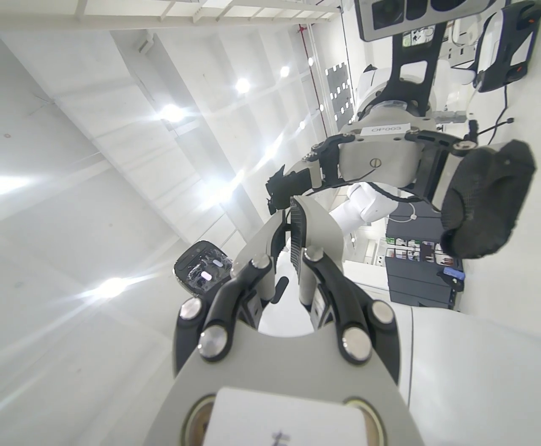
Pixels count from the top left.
### What distance is the spot at pixel <471, 304> from the camera at?
Depth: 1.74 m.

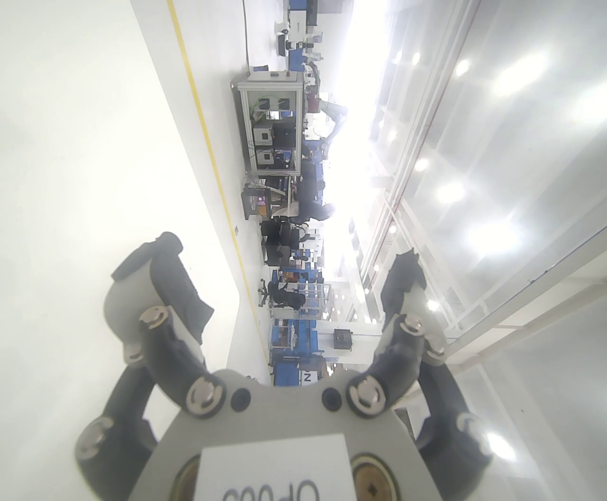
### What distance is the spot at pixel <221, 106> from the camera at?
Depth: 2.30 m.

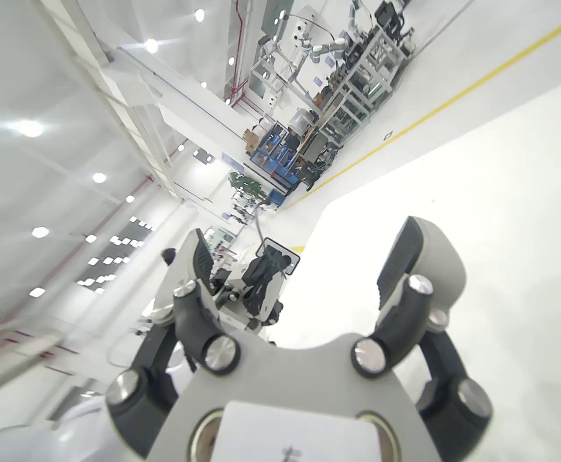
### What distance is the spot at pixel <463, 58> from the camera at?
Depth: 2.15 m.

